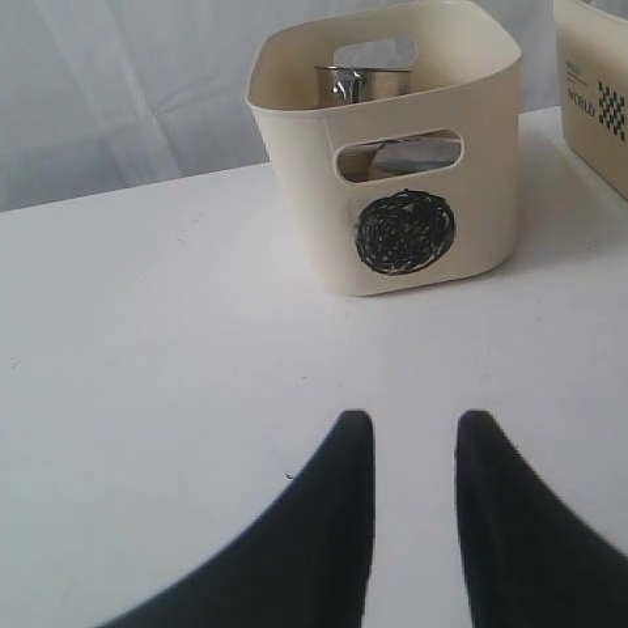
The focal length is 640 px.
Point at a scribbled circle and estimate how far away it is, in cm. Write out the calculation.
Pixel: (406, 228)
Endpoints: (358, 249), (453, 216)
Apparent size = √((453 − 358)² + (249 − 216)²) = 101 px
Physical size ≈ 7.2 cm
Depth = focal length × physical size ÷ apparent size = 640 × 7.2 ÷ 101 = 45.6 cm
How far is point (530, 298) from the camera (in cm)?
46.3
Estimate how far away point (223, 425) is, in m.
0.40
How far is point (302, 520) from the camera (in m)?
0.08
